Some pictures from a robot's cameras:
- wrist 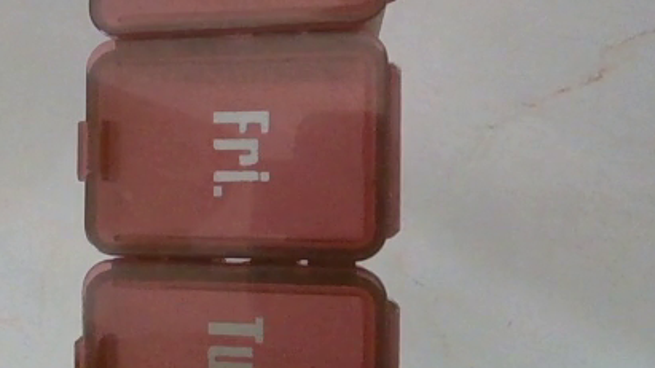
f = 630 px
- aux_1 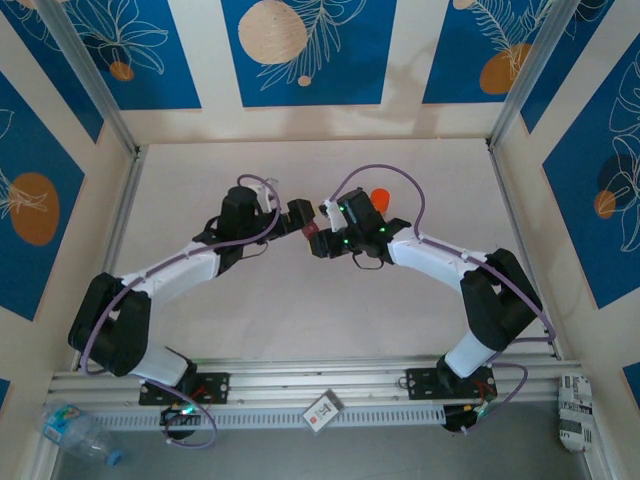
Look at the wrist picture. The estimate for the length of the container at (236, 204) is 0.040 m.
